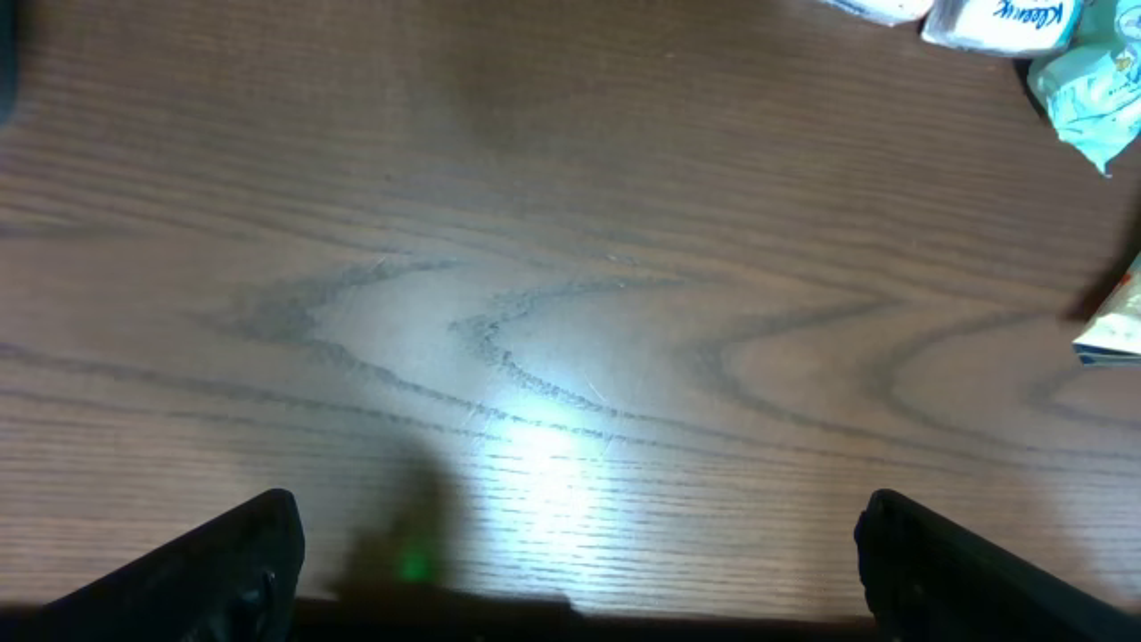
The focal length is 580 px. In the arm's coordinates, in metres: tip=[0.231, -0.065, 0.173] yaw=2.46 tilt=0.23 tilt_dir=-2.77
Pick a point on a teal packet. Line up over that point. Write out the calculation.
Teal packet: pixel (1083, 81)
Where the gripper would land: (526, 297)
Gap right in the image ~ 0.235 m
Gap up in the image ~ 0.097 m
Image right, in the arm's axes = (cos(yaw), sin(yaw)) = (cos(2.46), sin(2.46)) = (-0.777, 0.630)
Image up, in the arm's axes = (-sin(yaw), cos(yaw)) = (-0.630, -0.777)
Move = gap right * image right + gap up * image up = 0.235 * (-0.777, 0.630) + 0.097 * (-0.630, -0.777) = (-0.244, 0.073) m
New position = tip + move = (0.231, -0.065) + (-0.244, 0.073) = (-0.013, 0.008) m
Length of the move = sqrt((-0.244)**2 + 0.073**2) = 0.255 m
Lined up before moving (within 0.02 m)? 0.255 >= 0.02, so no
